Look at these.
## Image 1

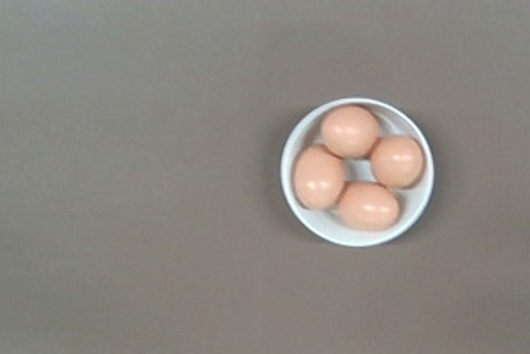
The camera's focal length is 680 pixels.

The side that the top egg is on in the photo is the right.
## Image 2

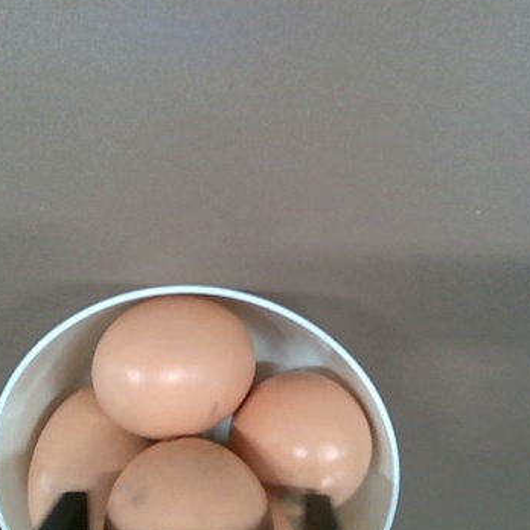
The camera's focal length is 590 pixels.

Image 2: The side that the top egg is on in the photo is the left.
